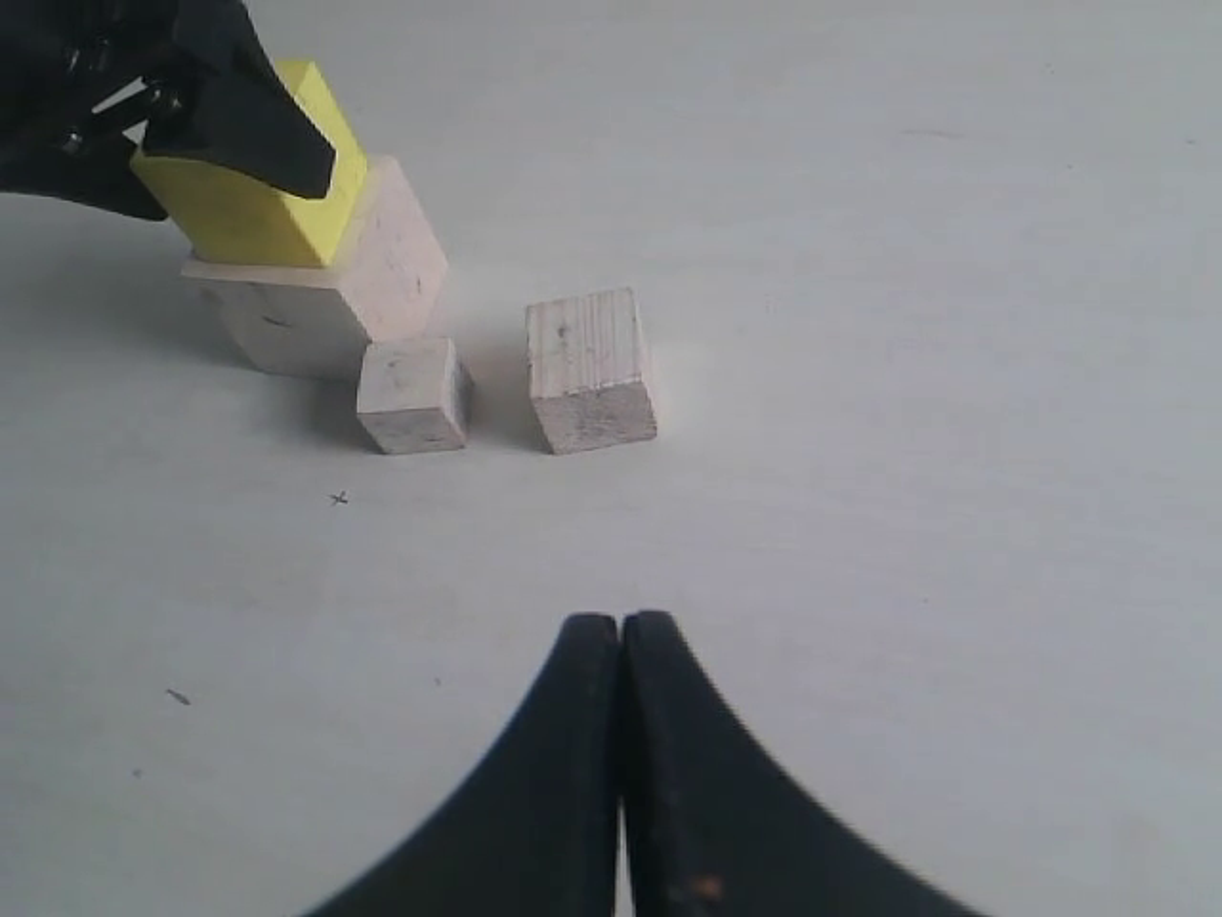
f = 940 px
The width of the smallest cube @ [413, 400] is five centimetres.
The segment joining the smallest cube @ [413, 400] and the yellow cube @ [239, 220] has a length of ten centimetres.
